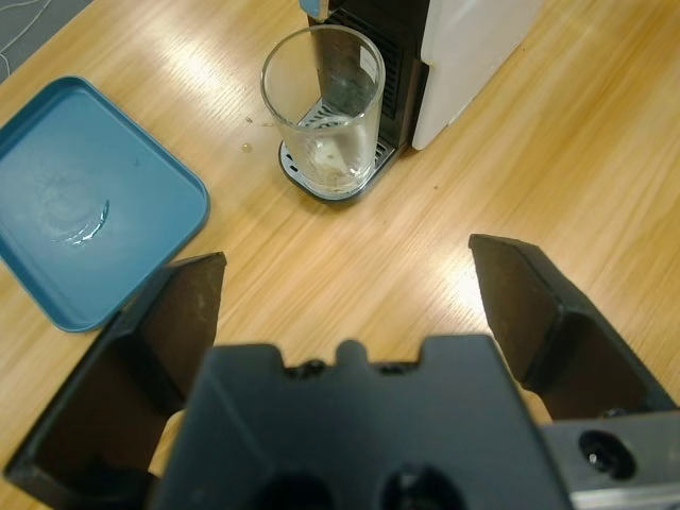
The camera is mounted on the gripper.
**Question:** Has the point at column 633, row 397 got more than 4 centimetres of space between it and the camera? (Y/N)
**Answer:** Y

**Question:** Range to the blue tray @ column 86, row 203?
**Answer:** 29.1 centimetres

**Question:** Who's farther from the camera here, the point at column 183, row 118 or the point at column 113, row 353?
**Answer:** the point at column 183, row 118

